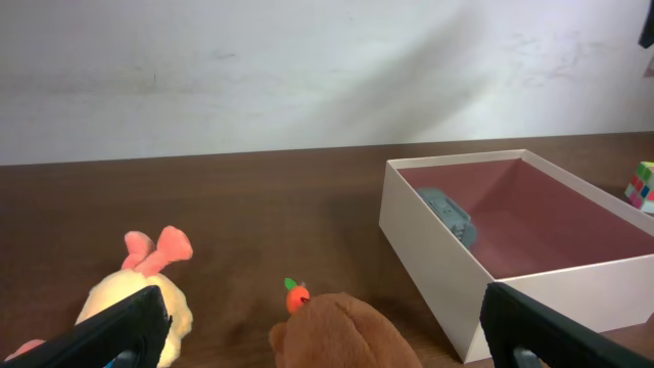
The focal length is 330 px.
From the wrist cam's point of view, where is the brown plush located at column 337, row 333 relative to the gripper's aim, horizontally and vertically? Shift 0.6 cm to the right and 8.7 cm down.
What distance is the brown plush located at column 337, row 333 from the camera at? It's 18.8 cm away.
